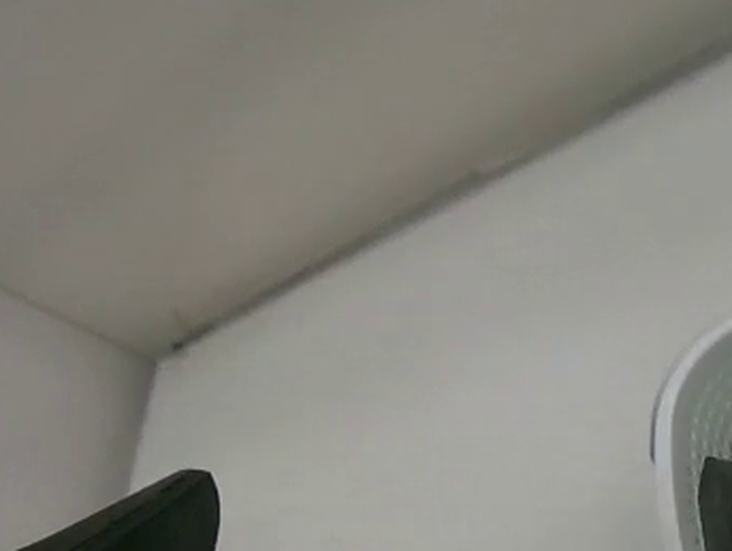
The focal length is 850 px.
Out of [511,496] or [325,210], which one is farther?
[325,210]

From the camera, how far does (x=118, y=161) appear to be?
98.8cm

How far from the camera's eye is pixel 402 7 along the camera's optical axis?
0.808m

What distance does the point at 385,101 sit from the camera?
0.892 m

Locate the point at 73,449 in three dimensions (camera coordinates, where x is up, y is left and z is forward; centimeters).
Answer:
(-22.6, 37.4, 112.8)

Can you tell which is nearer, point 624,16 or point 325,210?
point 624,16

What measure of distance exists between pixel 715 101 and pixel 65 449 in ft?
2.885

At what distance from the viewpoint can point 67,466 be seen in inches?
43.64

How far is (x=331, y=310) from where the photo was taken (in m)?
0.972

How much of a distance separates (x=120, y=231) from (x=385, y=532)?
0.540 metres

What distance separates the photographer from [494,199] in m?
0.871

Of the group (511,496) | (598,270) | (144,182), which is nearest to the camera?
(511,496)

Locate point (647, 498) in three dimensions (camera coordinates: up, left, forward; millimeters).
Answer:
(-158, -200, 569)

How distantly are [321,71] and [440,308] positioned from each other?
10.26 inches

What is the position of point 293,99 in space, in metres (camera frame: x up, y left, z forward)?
(0.177, 0.071, 0.903)

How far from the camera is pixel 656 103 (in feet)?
2.567

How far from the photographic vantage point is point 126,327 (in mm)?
1226

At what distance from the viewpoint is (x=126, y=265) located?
1126 millimetres

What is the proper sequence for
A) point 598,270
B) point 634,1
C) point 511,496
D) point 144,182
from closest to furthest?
point 511,496 → point 598,270 → point 634,1 → point 144,182

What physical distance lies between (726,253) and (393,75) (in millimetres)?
384

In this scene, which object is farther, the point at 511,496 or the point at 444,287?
the point at 444,287

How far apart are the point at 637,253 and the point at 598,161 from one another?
13.0cm

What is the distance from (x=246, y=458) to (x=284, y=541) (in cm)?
13.9
